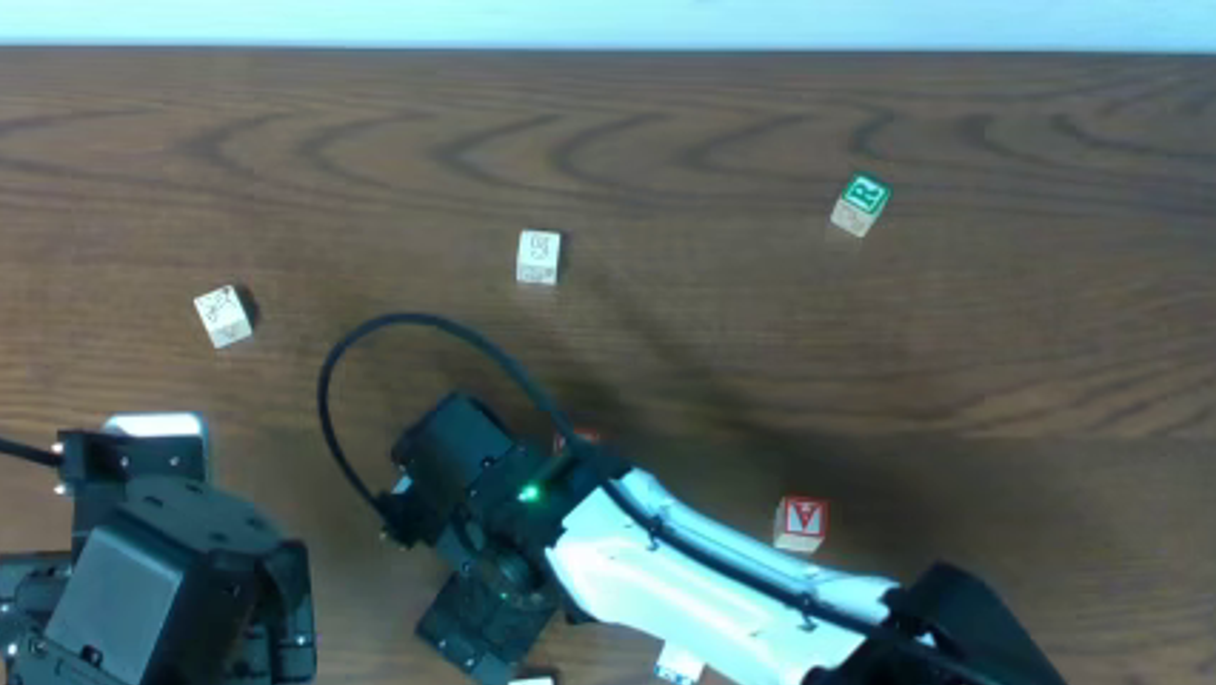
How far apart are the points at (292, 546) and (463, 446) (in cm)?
14.8
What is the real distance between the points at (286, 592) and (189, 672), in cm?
13.3
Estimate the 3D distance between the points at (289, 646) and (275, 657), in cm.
0.9
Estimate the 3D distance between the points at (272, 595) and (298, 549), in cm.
2.3
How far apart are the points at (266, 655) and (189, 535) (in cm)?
14.4
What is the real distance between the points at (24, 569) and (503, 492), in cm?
24.8
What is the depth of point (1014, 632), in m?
0.483
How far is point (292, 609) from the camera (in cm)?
58.4
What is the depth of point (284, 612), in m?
0.584
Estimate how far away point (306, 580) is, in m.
0.587
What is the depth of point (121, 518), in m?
0.424
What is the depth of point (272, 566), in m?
0.583
